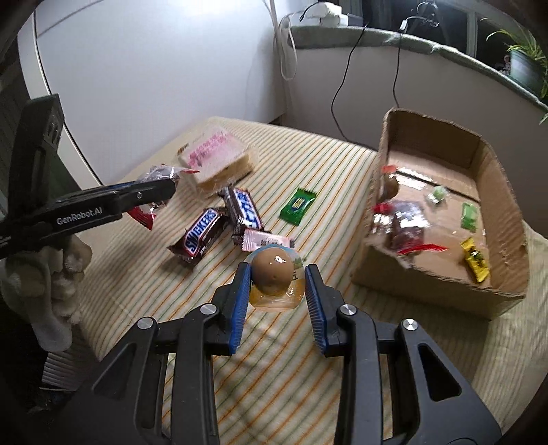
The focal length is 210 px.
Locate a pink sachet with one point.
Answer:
[265, 239]

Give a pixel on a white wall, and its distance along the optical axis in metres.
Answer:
[154,68], 0.303 metres

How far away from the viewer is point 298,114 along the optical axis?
0.665 meters

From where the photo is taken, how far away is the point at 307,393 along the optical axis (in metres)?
0.112

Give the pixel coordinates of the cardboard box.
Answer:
(441, 291)

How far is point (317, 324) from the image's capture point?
0.079 metres

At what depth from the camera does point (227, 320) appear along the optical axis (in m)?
0.073

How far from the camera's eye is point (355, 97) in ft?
1.623

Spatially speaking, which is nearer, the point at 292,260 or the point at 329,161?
the point at 292,260

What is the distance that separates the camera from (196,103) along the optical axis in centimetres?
43.1

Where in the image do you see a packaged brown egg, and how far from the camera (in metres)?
(273,271), 0.114 metres

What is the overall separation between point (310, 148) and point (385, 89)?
13.91 inches

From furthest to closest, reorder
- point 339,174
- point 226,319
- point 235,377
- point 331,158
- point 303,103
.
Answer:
1. point 303,103
2. point 331,158
3. point 339,174
4. point 235,377
5. point 226,319

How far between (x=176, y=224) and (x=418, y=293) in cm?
26.0

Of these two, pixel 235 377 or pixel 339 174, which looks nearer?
pixel 235 377

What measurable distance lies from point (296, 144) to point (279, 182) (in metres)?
0.089

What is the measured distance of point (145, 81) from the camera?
30.4 centimetres

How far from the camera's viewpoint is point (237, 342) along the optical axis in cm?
7.2

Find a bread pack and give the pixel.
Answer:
(215, 157)

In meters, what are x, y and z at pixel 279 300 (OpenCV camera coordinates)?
(0.002, 0.050, 0.118)

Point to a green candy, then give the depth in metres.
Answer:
(297, 205), 0.227 metres

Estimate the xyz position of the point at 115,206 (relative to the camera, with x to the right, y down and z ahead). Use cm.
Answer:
(-10.1, -0.6, 10.6)

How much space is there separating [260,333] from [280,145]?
0.869 ft
